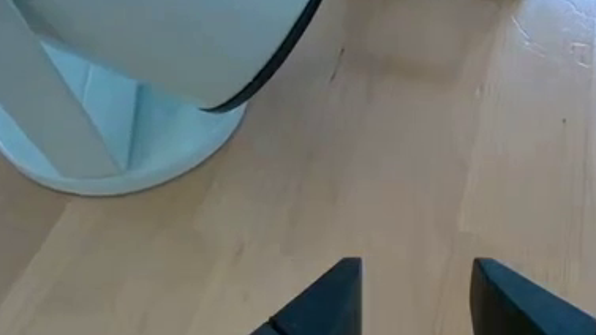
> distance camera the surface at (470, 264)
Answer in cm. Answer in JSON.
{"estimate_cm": 17.6}
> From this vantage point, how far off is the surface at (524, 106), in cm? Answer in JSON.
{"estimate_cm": 21.7}
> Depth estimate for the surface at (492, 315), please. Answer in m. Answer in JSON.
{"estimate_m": 0.082}
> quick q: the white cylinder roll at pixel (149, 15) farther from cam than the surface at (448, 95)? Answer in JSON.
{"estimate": false}
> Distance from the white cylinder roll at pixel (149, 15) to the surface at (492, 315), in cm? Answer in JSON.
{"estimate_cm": 11.0}
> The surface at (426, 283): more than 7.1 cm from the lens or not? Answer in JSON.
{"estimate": true}
